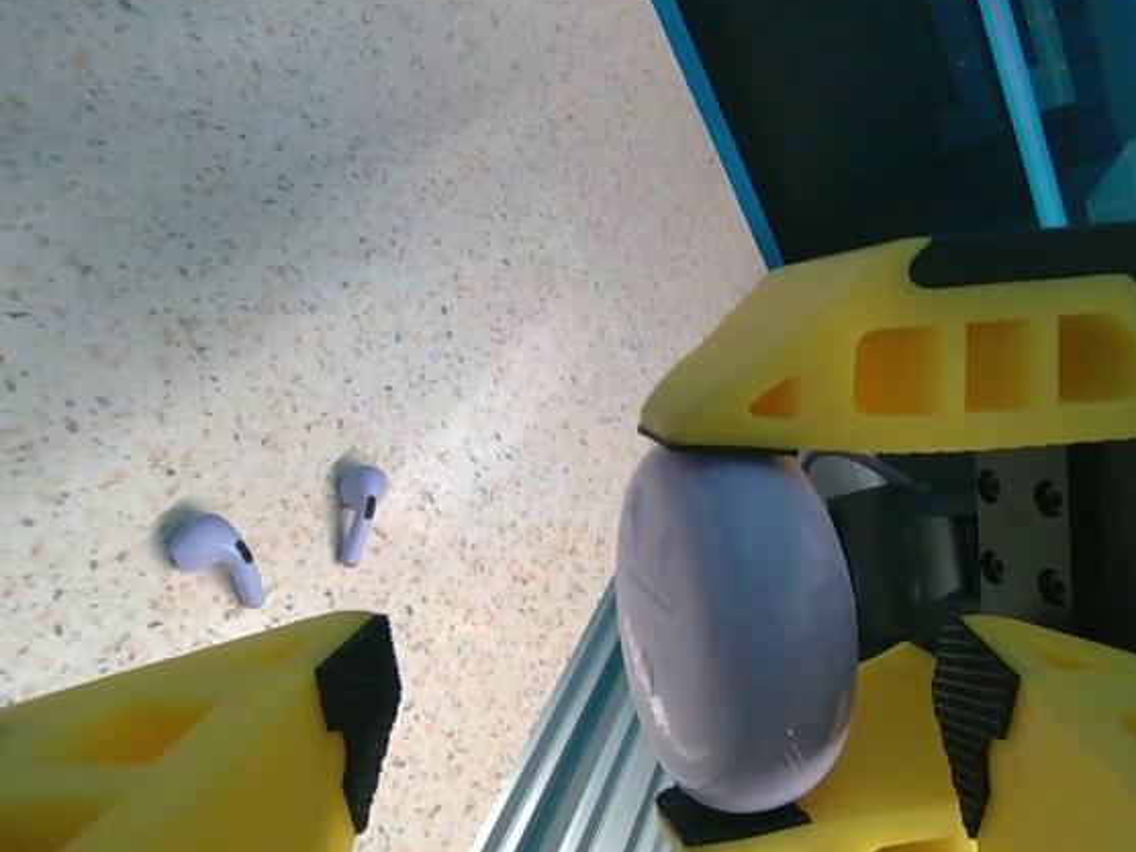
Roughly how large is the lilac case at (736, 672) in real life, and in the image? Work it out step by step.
Real size ≈ 4.2 cm
Endpoints: (736, 456), (736, 812)
Size in pixels = 812 − 456 = 356 px
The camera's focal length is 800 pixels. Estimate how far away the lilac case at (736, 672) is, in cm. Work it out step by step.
Depth = focal length × real size / size in pixels = 800 × 4.2 / 356 = 9.4 cm
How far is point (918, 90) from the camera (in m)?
0.602
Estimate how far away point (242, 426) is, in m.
0.242
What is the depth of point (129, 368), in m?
0.218
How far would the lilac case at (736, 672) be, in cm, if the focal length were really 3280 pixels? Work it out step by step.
Depth = focal length × real size / size in pixels = 3280 × 4.2 / 356 = 38.7 cm
